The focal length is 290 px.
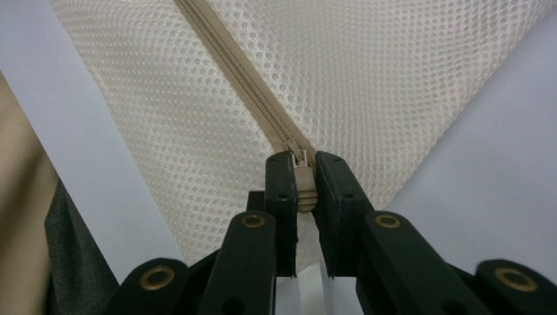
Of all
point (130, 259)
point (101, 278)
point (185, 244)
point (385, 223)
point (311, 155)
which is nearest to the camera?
point (385, 223)

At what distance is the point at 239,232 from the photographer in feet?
0.211

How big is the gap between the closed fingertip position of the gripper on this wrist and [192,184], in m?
0.048

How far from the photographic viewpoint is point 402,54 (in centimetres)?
14.7

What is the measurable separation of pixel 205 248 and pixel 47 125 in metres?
0.137

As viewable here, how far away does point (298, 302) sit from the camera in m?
0.121

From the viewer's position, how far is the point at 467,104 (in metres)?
0.138

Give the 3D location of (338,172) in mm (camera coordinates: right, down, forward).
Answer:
(18, 5, 85)

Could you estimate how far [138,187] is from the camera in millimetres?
160

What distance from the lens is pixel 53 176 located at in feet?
0.691

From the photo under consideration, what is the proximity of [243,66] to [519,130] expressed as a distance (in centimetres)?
13.6

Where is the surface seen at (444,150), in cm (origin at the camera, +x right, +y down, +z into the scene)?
(8.1, -0.3, 13.8)

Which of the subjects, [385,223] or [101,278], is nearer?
[385,223]

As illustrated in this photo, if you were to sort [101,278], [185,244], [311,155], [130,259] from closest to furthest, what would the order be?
1. [311,155]
2. [185,244]
3. [130,259]
4. [101,278]

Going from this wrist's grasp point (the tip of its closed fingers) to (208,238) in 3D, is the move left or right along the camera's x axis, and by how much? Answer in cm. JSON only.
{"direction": "left", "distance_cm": 3.9}

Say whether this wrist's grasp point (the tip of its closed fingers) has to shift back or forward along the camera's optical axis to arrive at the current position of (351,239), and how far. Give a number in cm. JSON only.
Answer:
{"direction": "back", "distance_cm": 3.8}

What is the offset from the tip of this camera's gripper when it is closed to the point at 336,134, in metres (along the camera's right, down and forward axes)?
(0.016, -0.016, 0.010)

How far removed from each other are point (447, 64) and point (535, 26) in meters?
0.055

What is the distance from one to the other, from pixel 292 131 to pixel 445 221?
8.7 cm

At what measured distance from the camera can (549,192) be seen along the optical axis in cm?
13.1

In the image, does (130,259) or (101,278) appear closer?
(130,259)

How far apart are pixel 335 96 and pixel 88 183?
14.1cm

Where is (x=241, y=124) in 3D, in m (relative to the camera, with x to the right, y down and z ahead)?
(-0.014, -0.013, 0.111)

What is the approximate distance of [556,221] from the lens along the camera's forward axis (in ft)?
0.422

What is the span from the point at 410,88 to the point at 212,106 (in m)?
0.097

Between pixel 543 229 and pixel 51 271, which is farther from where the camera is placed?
pixel 51 271

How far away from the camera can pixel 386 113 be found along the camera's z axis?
5.40 inches
